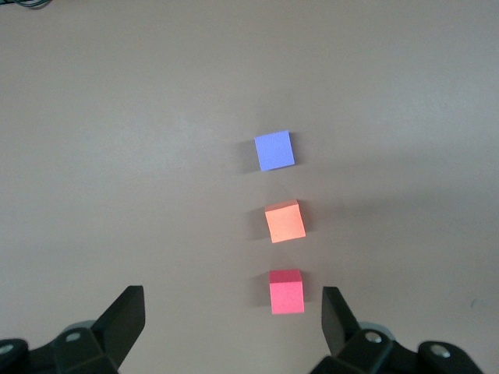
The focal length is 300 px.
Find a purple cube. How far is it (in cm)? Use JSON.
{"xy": [275, 150], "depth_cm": 53.0}
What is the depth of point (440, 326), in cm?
62.3
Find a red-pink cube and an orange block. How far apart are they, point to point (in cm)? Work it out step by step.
Red-pink cube: at (286, 291), depth ≈ 56.7 cm
Orange block: at (284, 221), depth ≈ 54.4 cm
Gap across the image ≈ 13.5 cm
Depth gap = 56.7 - 54.4 = 2.3 cm
Total distance = sqrt(gap across the image^2 + depth gap^2) = sqrt(13.5^2 + 2.3^2) = 13.7 cm
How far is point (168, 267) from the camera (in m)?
0.630
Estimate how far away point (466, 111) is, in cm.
56.3
